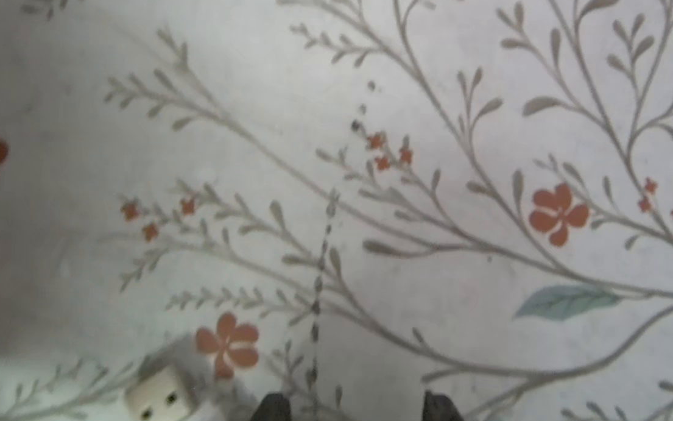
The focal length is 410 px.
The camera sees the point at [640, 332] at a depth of 107 mm.
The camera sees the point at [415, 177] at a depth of 106 mm.
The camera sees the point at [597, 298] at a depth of 107 mm.
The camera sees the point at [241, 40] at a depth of 105 mm.
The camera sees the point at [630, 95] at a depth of 109 mm.
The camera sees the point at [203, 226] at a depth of 103 mm.
